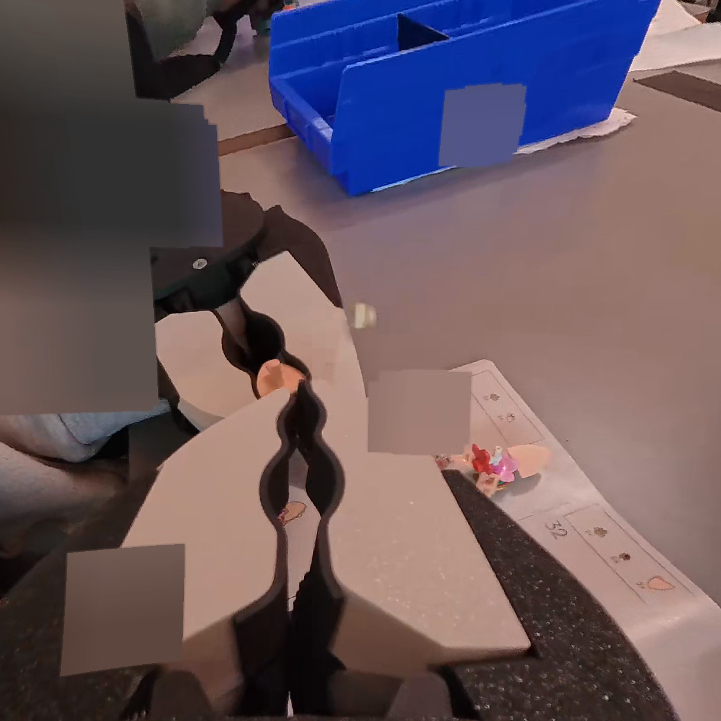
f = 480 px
Please tell me whether the blue bin at (444, 65) or the booklet at (598, 569) is farther from the camera.
the blue bin

Work out how far the booklet at (598, 569) is from the blue bin at (444, 65). In inches, please.
around 14.8 inches

Compare point (421, 94) with point (168, 494): which one is closer to the camera?
point (168, 494)

